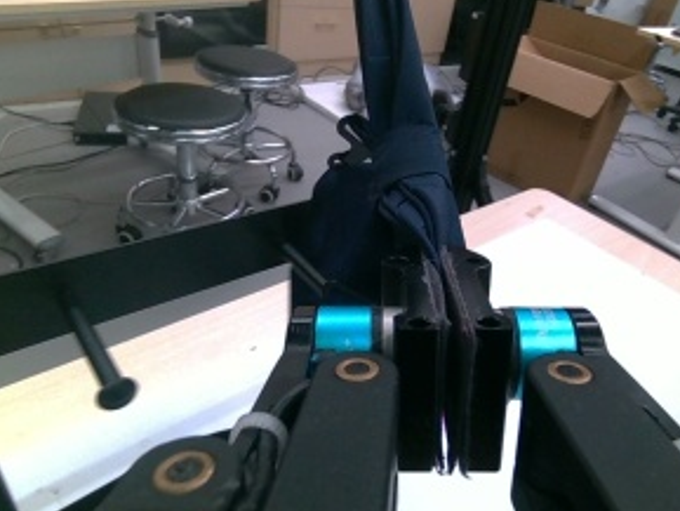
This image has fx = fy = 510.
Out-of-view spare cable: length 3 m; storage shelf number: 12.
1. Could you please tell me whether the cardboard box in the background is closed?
No, its flaps are open.
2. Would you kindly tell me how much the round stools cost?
Sorry, the photo can't tell me that.
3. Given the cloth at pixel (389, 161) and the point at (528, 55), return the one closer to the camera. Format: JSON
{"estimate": "cloth at pixel (389, 161)"}
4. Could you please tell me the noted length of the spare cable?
It is 3 m.
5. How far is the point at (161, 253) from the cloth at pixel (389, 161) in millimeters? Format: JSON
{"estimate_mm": 80}
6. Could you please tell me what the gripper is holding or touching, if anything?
The gripper appears to be pinching some dark navy fabric between its jaws.
